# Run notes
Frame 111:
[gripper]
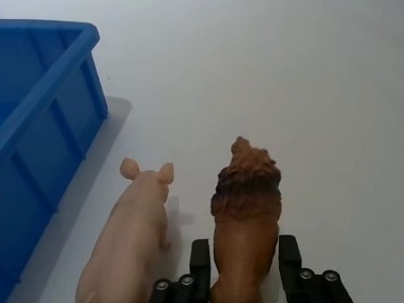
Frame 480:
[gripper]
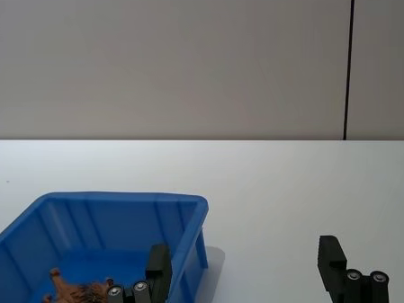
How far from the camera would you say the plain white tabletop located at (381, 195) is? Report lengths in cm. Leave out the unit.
40.5
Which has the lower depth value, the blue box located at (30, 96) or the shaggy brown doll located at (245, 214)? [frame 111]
shaggy brown doll
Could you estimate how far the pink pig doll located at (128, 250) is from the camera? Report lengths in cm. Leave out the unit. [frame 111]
15.7
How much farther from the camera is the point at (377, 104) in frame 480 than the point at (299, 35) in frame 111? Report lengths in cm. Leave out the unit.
11.4
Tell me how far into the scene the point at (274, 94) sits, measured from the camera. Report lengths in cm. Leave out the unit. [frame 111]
31.4
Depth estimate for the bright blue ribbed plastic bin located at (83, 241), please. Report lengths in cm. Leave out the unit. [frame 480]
38.9
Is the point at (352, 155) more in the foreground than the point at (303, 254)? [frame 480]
no
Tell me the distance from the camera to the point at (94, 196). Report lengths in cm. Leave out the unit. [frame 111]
24.4
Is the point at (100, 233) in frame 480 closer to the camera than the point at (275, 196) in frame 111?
no
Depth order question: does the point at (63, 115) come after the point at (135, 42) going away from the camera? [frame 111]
no
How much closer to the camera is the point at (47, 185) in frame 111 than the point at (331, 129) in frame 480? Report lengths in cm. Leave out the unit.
31.0
